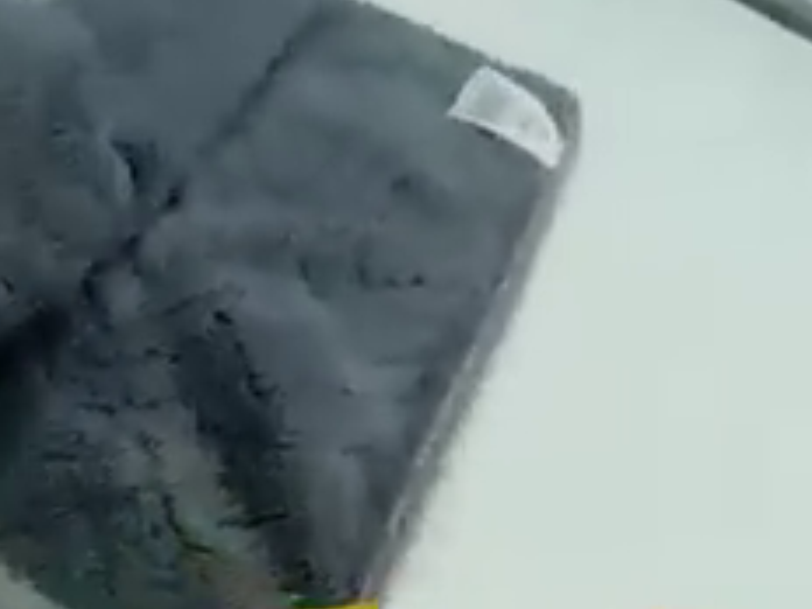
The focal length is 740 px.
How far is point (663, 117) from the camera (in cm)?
41.3
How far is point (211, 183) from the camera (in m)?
0.214
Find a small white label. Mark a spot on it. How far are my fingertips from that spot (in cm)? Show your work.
Where the fingertips would meet: at (536, 583), depth ≈ 12.8 cm
Small white label: at (498, 106), depth ≈ 31.1 cm
Forward = object depth − fingertip depth = 31.1 − 12.8 = 18.3 cm
Right of the fingertips ≈ -0.1 cm
Down from the fingertips ≈ -12.9 cm
Total distance = √(forward² + right² + down²) = √(18.3² + (-0.1)² + (-12.9)²) = 22.4 cm
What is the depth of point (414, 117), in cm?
28.9
